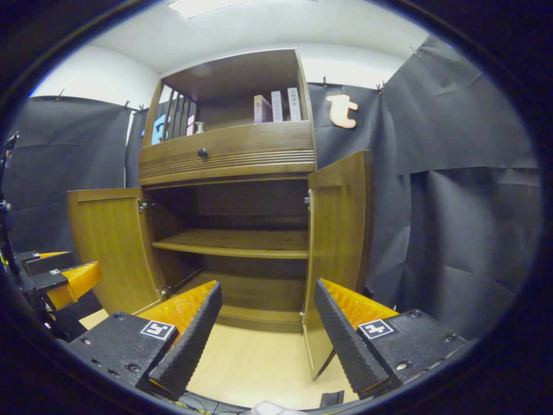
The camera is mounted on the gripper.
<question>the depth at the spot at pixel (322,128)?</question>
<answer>roughly 92.6 centimetres</answer>
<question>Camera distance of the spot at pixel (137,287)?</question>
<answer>roughly 43.9 centimetres</answer>
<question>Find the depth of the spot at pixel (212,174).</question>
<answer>roughly 45.2 centimetres</answer>
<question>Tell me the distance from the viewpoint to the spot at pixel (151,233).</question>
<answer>roughly 54.4 centimetres</answer>
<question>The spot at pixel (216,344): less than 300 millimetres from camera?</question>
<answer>no</answer>
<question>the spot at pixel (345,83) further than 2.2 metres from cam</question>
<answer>no</answer>
